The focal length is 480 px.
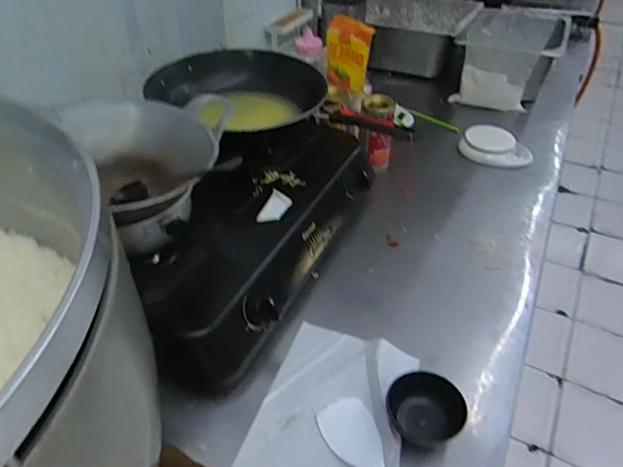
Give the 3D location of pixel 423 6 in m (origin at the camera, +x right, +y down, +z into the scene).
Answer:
(0.367, -0.748, 1.639)

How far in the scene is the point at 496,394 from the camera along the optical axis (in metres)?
0.66

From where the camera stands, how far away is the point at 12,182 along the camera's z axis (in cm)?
41.9

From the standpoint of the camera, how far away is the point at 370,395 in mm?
635

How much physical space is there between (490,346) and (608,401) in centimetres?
118.8

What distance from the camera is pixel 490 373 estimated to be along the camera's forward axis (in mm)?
678

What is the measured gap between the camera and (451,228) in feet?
2.97

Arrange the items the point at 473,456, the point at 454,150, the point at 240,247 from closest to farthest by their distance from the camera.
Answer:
the point at 473,456 < the point at 240,247 < the point at 454,150

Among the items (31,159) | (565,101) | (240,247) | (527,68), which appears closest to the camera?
(31,159)

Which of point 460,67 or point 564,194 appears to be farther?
point 564,194

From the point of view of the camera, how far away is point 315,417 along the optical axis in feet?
2.00

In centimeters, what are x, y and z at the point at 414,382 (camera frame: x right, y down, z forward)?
(13.4, 19.6, 62.4)

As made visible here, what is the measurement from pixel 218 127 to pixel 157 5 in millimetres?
512

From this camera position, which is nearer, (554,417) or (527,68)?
(527,68)

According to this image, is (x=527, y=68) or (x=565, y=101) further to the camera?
(x=565, y=101)

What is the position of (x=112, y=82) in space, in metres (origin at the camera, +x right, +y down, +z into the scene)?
(-0.428, -0.325, 1.015)

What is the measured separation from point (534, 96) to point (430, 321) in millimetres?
884

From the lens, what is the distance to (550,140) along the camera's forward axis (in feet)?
4.45

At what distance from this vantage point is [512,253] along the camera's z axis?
0.85m

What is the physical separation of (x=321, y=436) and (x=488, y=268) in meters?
0.42

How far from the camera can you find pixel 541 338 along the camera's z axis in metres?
1.79

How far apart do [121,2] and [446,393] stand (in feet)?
3.01

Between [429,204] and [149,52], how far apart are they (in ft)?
2.27
